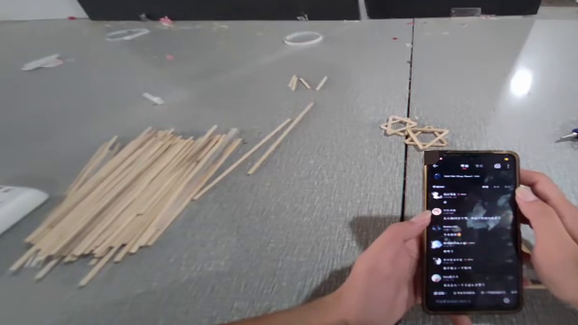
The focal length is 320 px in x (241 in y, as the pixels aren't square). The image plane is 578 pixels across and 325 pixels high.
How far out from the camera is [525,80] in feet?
1.458

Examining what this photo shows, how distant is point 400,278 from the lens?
24.0cm

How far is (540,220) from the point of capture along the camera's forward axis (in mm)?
185

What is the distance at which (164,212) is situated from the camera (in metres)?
0.454

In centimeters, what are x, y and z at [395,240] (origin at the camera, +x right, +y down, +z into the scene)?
(7.3, 7.4, 22.5)

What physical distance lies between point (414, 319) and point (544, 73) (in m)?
0.550

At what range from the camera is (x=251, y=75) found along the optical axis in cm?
67.0

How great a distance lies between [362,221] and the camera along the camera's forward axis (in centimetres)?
35.6

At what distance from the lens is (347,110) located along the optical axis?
0.510m

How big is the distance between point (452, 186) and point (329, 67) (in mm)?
485

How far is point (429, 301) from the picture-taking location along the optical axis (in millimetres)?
241

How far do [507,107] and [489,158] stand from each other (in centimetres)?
28.2

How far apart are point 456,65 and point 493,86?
11.3 cm

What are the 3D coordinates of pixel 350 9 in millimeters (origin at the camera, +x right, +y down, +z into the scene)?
(139, -521, 781)

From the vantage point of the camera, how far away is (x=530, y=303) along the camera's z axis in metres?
0.238

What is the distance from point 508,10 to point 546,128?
56.0 centimetres

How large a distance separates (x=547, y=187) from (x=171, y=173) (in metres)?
0.441

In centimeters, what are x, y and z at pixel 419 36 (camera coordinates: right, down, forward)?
(27.9, -38.7, 65.8)
